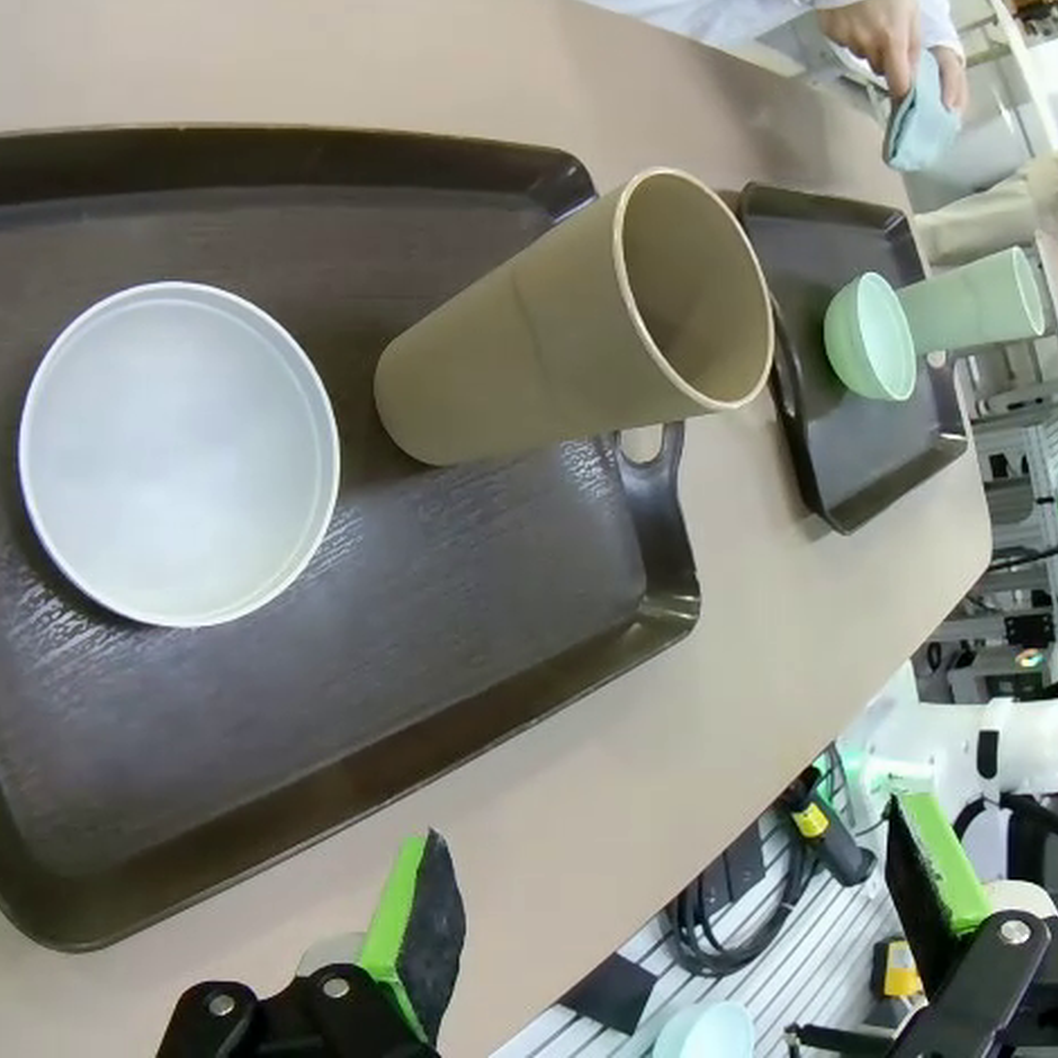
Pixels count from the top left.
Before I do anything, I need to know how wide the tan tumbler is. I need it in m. 0.079 m
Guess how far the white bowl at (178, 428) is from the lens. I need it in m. 0.281 m
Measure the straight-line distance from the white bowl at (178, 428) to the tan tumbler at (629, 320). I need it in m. 0.176 m
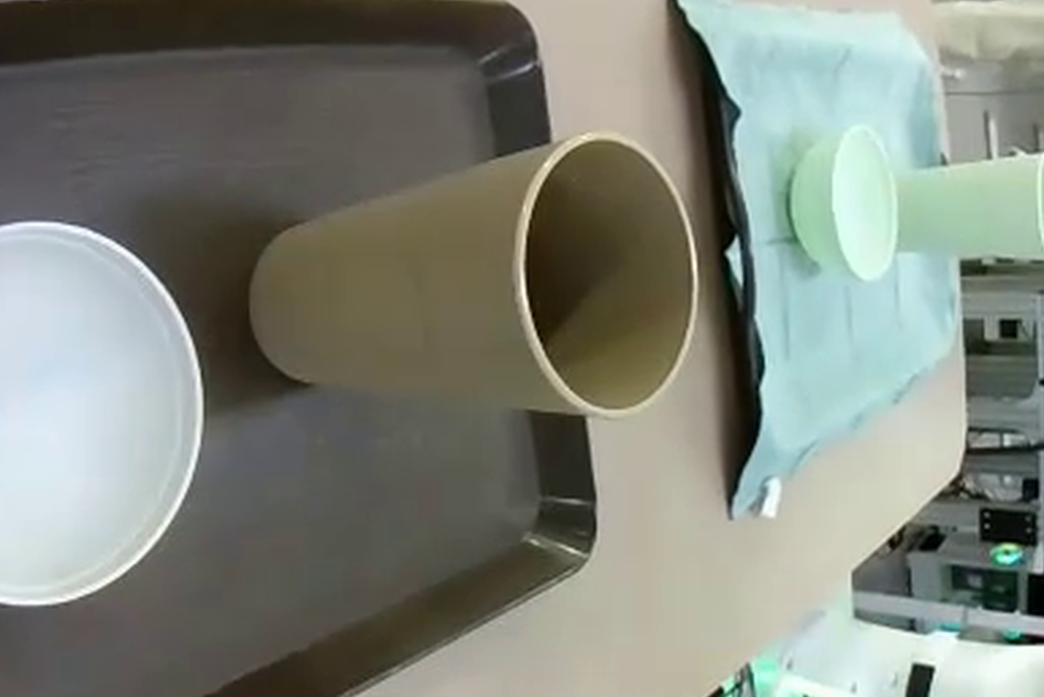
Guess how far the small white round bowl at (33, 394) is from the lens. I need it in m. 0.293 m
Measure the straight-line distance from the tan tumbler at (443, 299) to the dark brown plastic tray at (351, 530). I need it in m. 0.192 m
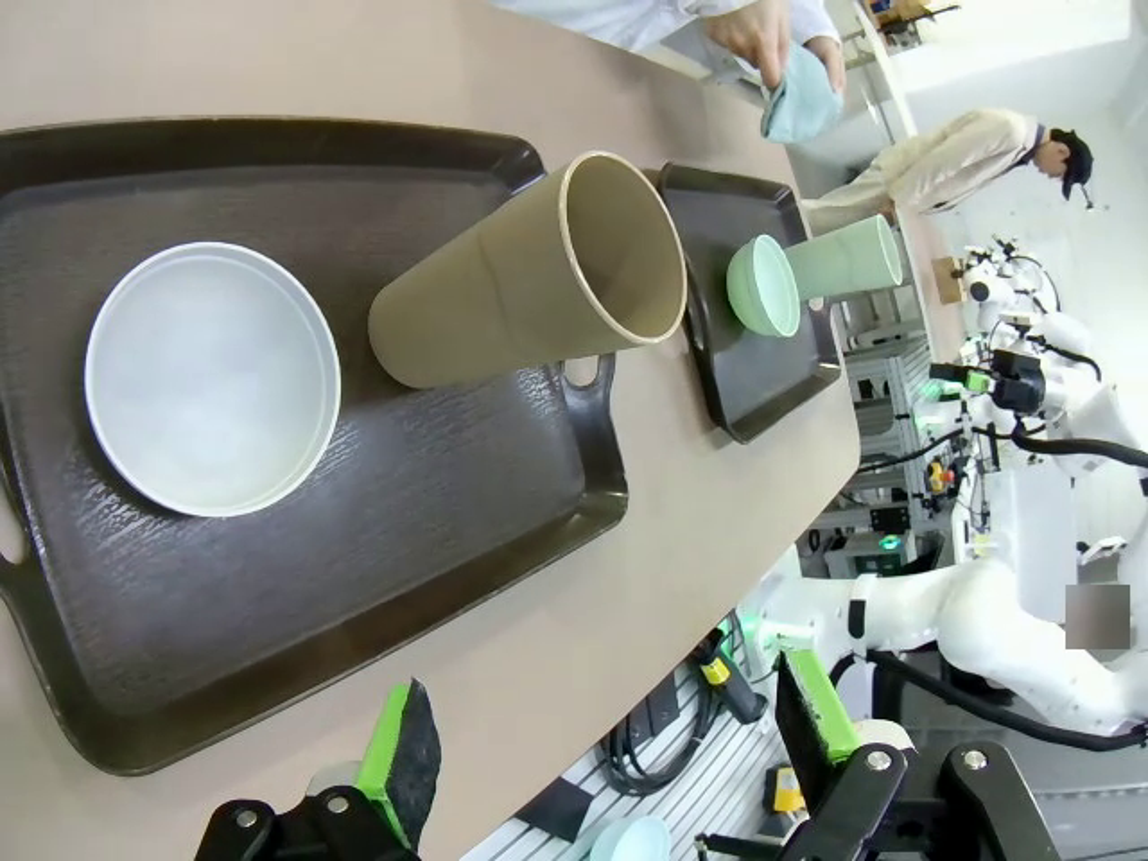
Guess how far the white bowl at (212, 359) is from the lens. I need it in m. 0.281 m
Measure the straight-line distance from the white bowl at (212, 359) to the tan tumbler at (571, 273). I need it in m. 0.176 m
